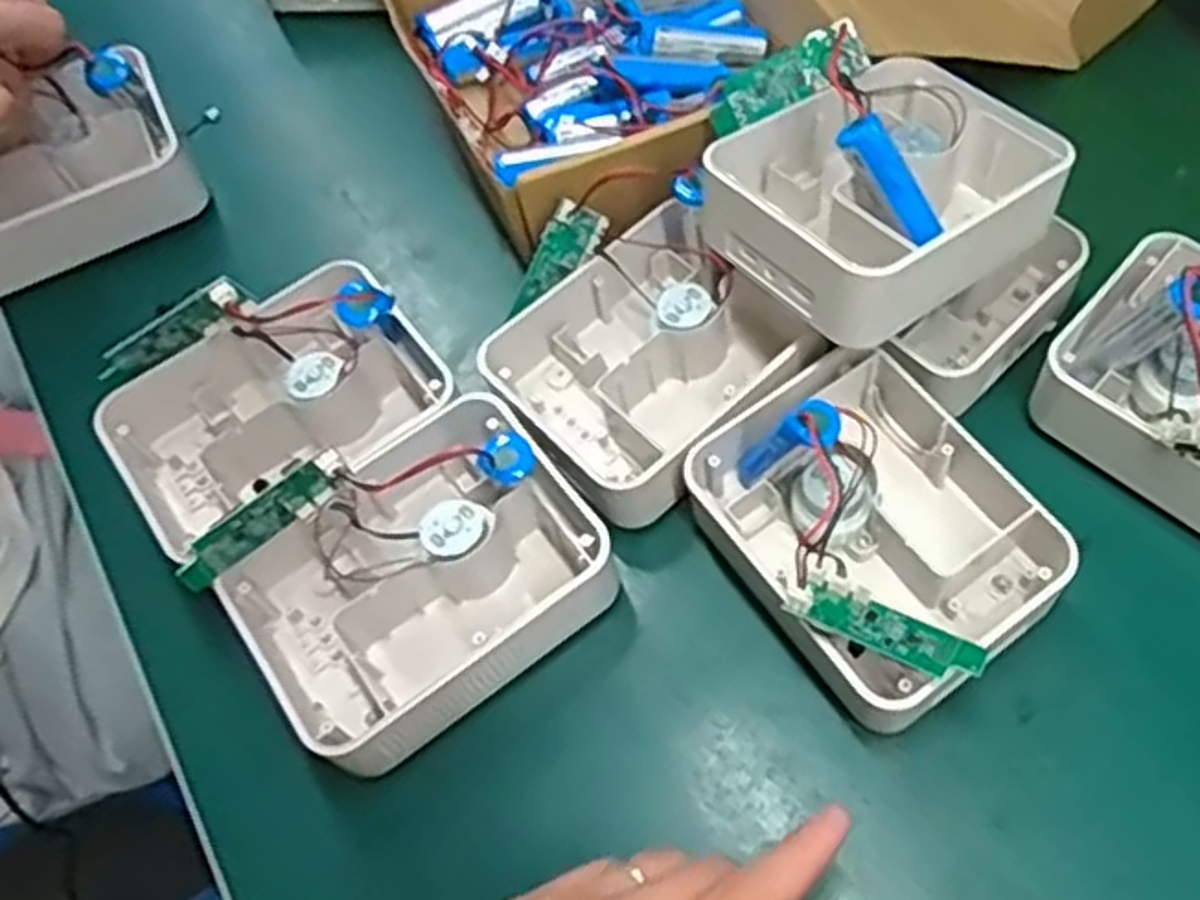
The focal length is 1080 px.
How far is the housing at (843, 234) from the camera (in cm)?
43.7
